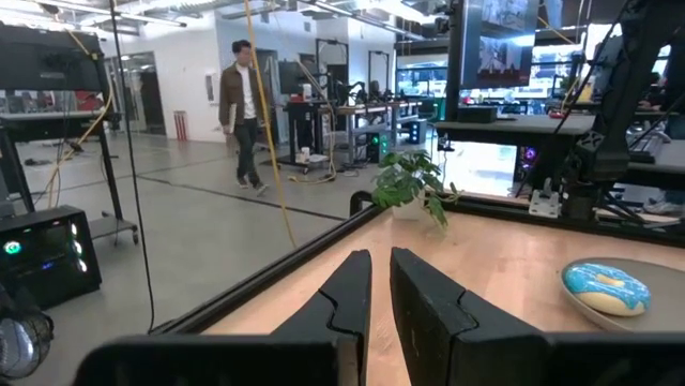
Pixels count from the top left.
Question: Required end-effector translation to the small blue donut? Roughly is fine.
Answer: Go 29 centimetres to the right, 18 centimetres down and 26 centimetres forward.

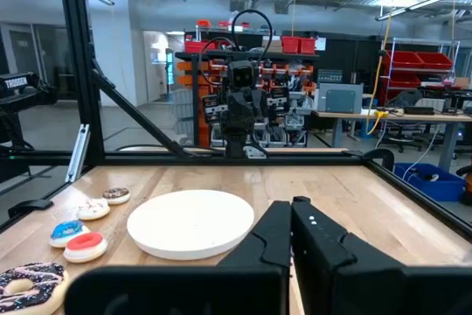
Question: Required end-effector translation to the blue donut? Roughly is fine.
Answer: Go 29 centimetres to the left, 18 centimetres down and 25 centimetres forward.

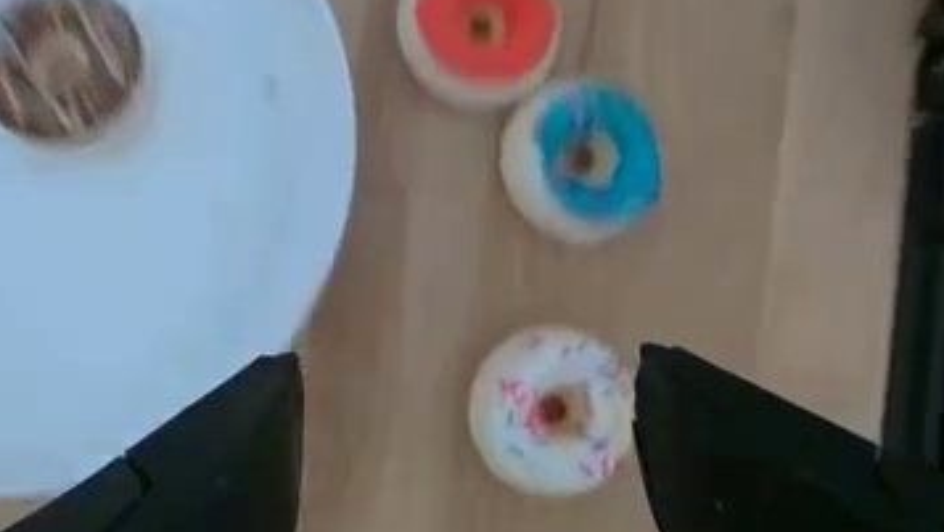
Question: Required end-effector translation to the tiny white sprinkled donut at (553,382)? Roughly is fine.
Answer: Go 4 centimetres to the right, 7 centimetres down and 12 centimetres forward.

